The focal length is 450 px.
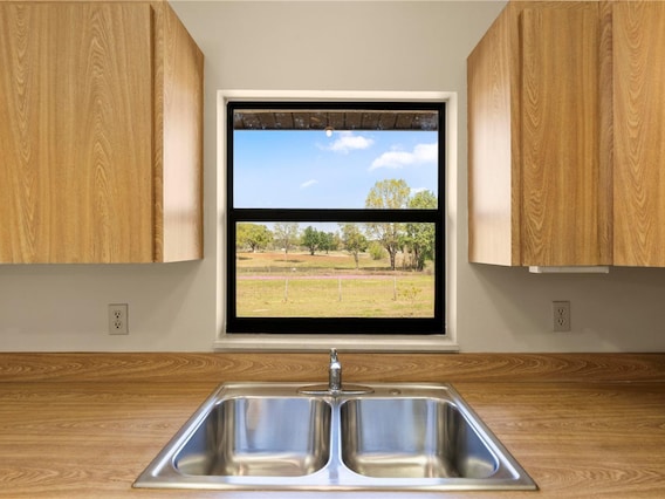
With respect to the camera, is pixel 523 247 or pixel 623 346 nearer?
pixel 523 247

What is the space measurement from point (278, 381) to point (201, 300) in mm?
423

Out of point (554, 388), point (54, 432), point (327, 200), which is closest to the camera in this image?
point (54, 432)

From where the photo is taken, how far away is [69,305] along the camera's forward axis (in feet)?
5.64

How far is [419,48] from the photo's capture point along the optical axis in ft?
5.62

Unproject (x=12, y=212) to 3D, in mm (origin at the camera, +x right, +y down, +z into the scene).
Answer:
(-947, -109, 1338)

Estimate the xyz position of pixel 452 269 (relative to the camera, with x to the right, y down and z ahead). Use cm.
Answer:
(47, 8, 176)

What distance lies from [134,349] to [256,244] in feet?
2.05

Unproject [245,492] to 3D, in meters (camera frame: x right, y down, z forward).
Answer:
(-0.18, 0.51, 0.95)

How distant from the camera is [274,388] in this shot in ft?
5.32

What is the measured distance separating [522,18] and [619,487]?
1235 millimetres

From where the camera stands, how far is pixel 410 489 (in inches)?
37.3

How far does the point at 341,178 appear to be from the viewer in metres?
1.90

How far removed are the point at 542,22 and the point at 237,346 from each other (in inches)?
57.9

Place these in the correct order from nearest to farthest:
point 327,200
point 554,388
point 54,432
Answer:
point 54,432 → point 554,388 → point 327,200

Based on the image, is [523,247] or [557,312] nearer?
[523,247]

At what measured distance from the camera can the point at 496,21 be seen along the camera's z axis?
1417 mm

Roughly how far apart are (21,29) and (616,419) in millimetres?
2088

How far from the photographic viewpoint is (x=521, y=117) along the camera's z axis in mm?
1311

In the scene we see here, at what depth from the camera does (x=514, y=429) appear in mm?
1250

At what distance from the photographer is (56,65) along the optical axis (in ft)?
4.34

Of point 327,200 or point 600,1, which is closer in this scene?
point 600,1

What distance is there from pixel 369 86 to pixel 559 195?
813mm
